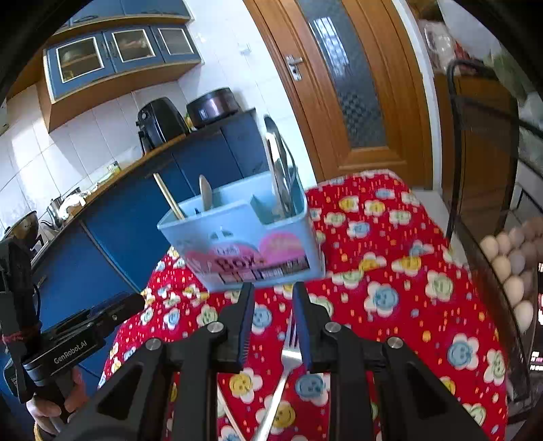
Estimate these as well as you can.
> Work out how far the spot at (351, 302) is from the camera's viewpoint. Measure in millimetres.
212 millimetres
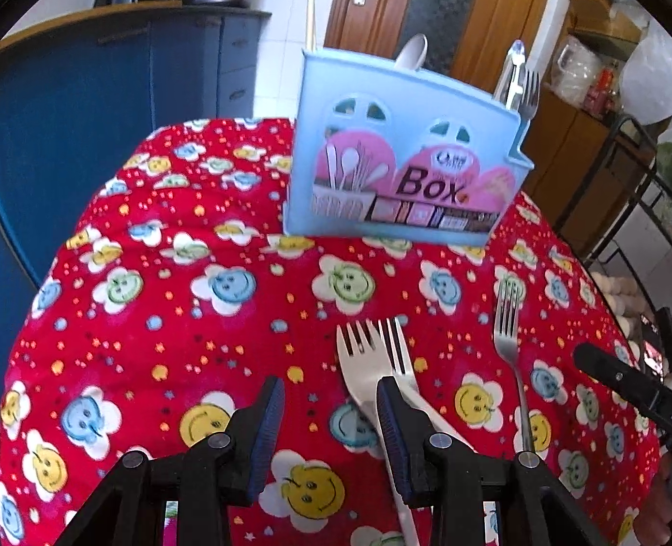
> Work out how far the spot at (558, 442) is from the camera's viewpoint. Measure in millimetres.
137 millimetres
